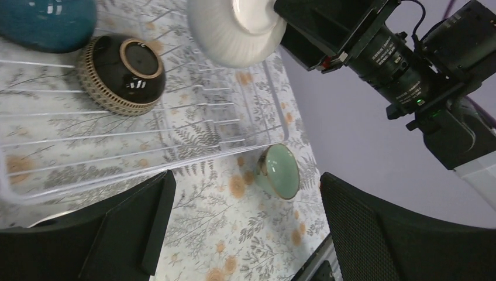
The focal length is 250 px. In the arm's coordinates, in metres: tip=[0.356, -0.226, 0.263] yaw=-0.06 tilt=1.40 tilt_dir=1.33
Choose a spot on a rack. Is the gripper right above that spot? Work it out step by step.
Rack: at (78, 148)
Spot straight below the gripper: (94, 218)
Offset right in the picture ≈ -0.039 m
Offset up in the picture ≈ 0.079 m
Picture right, in the arm's axes = (cos(yaw), sin(yaw)) = (cos(-0.06), sin(-0.06)) = (0.998, -0.060)
Picture up, in the arm's axes = (-sin(yaw), cos(yaw)) = (0.060, 0.998)
Move = offset right · picture right + offset up · picture up = -0.039 · (0.998, -0.060) + 0.079 · (0.060, 0.998) = (-0.034, 0.081) m
Target = tip + move = (0.356, -0.226) + (-0.034, 0.081) = (0.322, -0.145) m
Length of the move = √((-0.034)² + 0.081²) = 0.088 m
Lined up (within 0.02 m)? 0.088 ≥ 0.02, so no
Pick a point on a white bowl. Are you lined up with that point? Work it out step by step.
White bowl: at (236, 26)
Spot straight below the gripper: (94, 218)
Offset right in the picture ≈ 0.015 m
Offset up in the picture ≈ 0.163 m
Picture right, in the arm's axes = (cos(yaw), sin(yaw)) = (cos(-0.06), sin(-0.06)) = (0.998, -0.060)
Picture up, in the arm's axes = (-sin(yaw), cos(yaw)) = (0.060, 0.998)
Move = offset right · picture right + offset up · picture up = 0.015 · (0.998, -0.060) + 0.163 · (0.060, 0.998) = (0.025, 0.162) m
Target = tip + move = (0.356, -0.226) + (0.025, 0.162) = (0.381, -0.064) m
Length of the move = √(0.025² + 0.162²) = 0.164 m
Lined up (within 0.02 m)? 0.164 ≥ 0.02, so no
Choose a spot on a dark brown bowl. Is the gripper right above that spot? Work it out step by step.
Dark brown bowl: at (121, 71)
Spot straight below the gripper: (94, 218)
Offset right in the picture ≈ -0.037 m, after correcting for the viewing angle (in raw pixels, the point is right of the landing spot)
Offset up in the picture ≈ 0.155 m
Picture right, in the arm's axes = (cos(yaw), sin(yaw)) = (cos(-0.06), sin(-0.06)) = (0.998, -0.060)
Picture up, in the arm's axes = (-sin(yaw), cos(yaw)) = (0.060, 0.998)
Move = offset right · picture right + offset up · picture up = -0.037 · (0.998, -0.060) + 0.155 · (0.060, 0.998) = (-0.028, 0.157) m
Target = tip + move = (0.356, -0.226) + (-0.028, 0.157) = (0.328, -0.069) m
Length of the move = √((-0.028)² + 0.157²) = 0.159 m
Lined up (within 0.02 m)? 0.159 ≥ 0.02, so no
